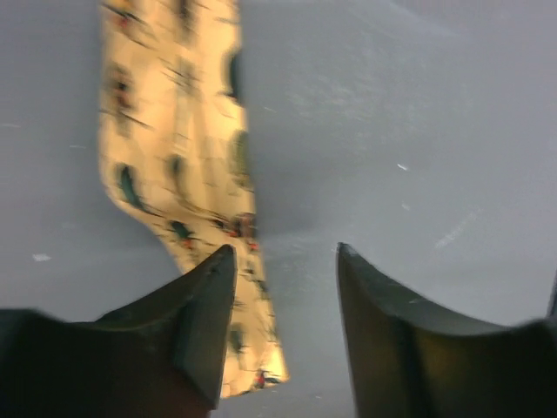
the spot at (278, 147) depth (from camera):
16.2 centimeters.
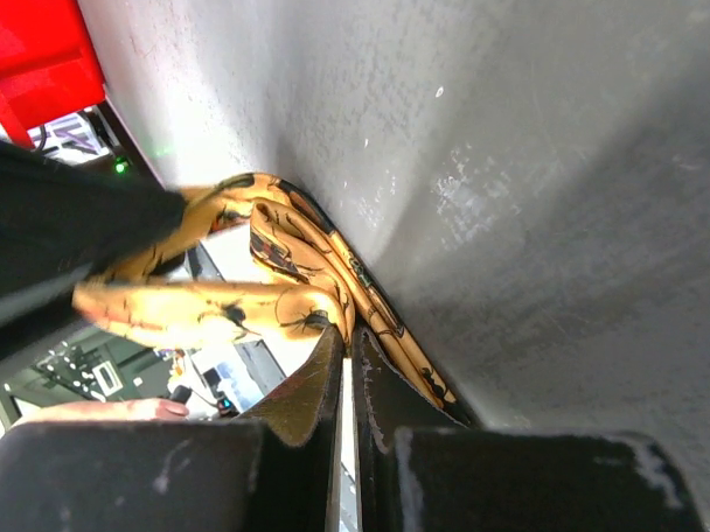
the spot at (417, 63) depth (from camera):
7.7 centimeters.
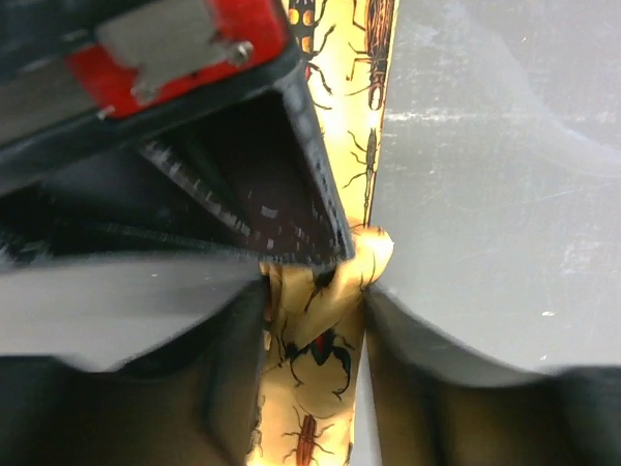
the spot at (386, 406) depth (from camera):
9.1 centimeters.
